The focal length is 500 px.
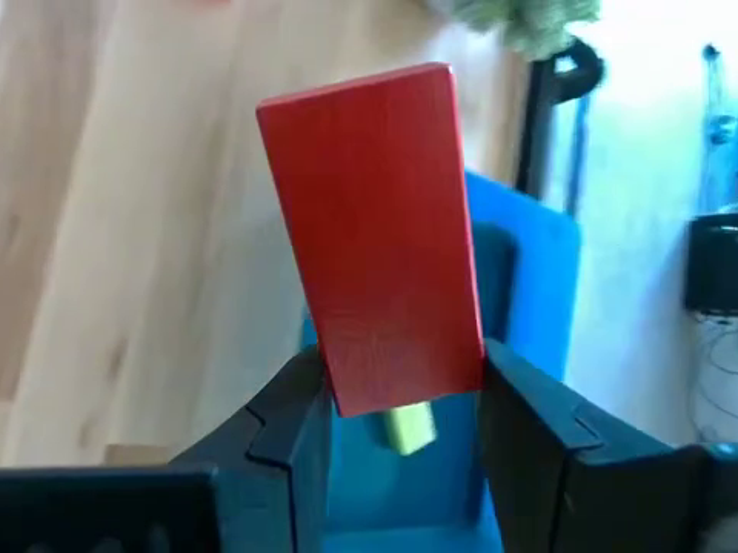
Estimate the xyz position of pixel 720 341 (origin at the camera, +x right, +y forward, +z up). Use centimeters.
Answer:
(185.7, 270.2, -34.6)

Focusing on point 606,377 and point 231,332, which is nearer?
point 231,332

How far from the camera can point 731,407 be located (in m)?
2.753

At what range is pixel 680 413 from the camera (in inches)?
97.40

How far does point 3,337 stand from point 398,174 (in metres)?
0.228

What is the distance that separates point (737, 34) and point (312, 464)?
3.572m

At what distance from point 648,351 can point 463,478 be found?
2.233 m

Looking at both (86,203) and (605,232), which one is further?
(605,232)

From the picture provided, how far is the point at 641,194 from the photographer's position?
7.325 feet

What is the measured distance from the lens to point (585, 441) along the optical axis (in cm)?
6.5

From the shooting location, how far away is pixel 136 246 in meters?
0.257

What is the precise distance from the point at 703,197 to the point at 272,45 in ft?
9.403

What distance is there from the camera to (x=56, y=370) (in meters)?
0.236

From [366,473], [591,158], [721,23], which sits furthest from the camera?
[721,23]

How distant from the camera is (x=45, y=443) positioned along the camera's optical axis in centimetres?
23.4

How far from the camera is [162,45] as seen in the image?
0.868 ft

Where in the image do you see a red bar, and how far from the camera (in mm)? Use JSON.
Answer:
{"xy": [380, 231], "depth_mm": 87}

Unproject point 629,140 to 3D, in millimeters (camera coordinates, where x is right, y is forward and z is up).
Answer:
(1107, 2165, 580)
